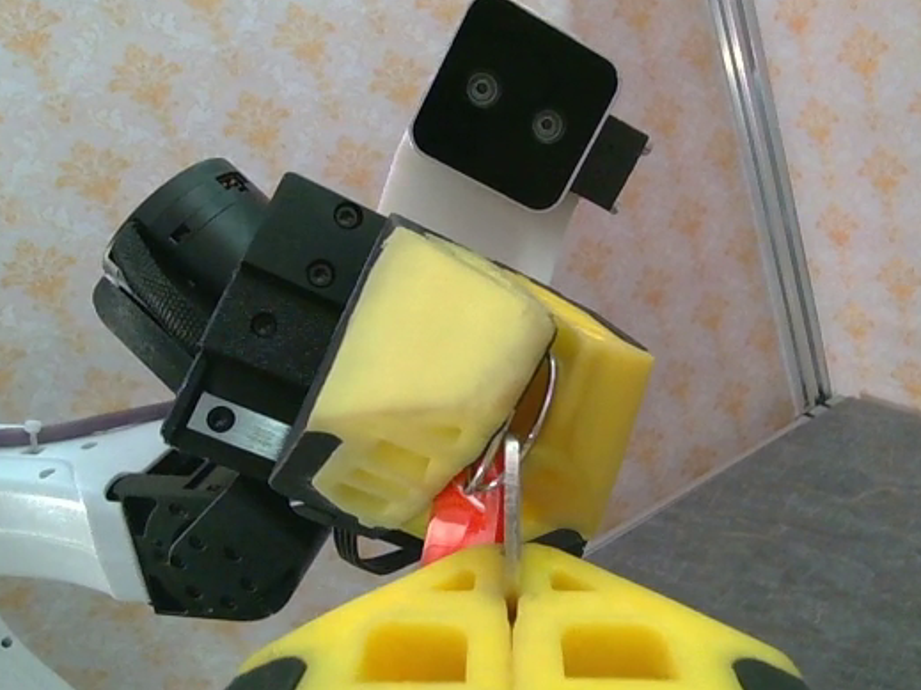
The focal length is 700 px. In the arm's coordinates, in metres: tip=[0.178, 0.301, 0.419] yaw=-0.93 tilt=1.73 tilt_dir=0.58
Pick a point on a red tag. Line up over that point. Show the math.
Red tag: pixel (464, 518)
Spot straight below the gripper: (519, 583)
Gap right in the image ~ -0.007 m
Gap up in the image ~ 0.013 m
Image right, in the arm's axes = (cos(yaw), sin(yaw)) = (cos(-0.93), sin(-0.93)) = (0.598, -0.802)
Image up, in the arm's axes = (-sin(yaw), cos(yaw)) = (0.802, 0.598)
Move = gap right * image right + gap up * image up = -0.007 * (0.598, -0.802) + 0.013 * (0.802, 0.598) = (0.006, 0.013) m
New position = tip + move = (0.178, 0.301) + (0.006, 0.013) = (0.184, 0.314) m
Length of the move = sqrt(0.006**2 + 0.013**2) = 0.014 m
Lined up before the move (within 0.02 m)? 0.014 < 0.02, so yes
